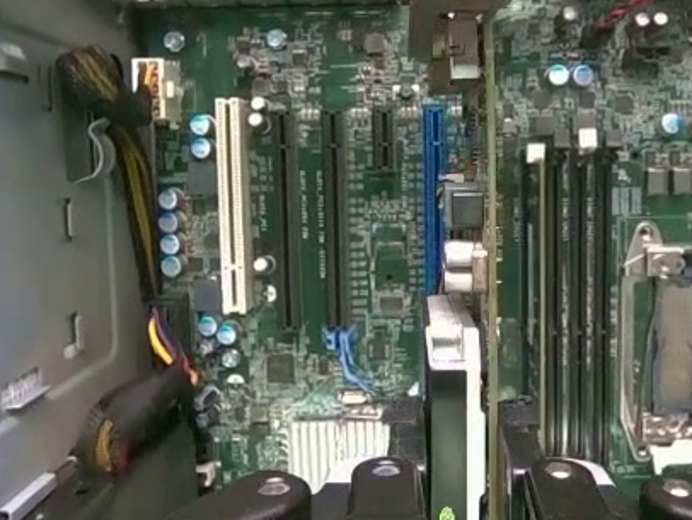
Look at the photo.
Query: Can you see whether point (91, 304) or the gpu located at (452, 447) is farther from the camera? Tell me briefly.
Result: Point (91, 304) is farther.
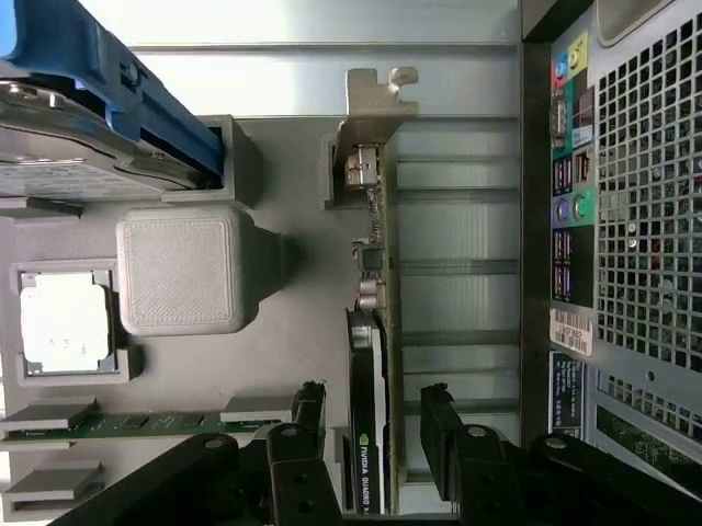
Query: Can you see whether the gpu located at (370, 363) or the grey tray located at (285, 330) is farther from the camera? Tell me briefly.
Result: The grey tray is farther.
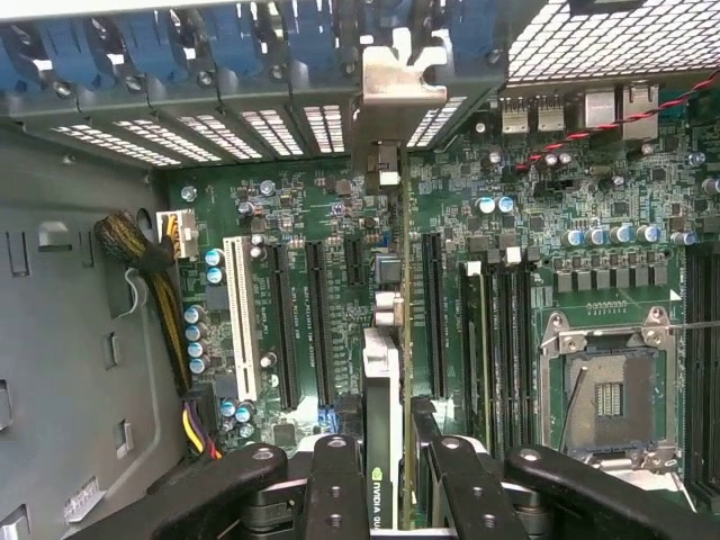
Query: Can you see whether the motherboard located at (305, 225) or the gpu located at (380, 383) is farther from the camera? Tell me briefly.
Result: The motherboard is farther.
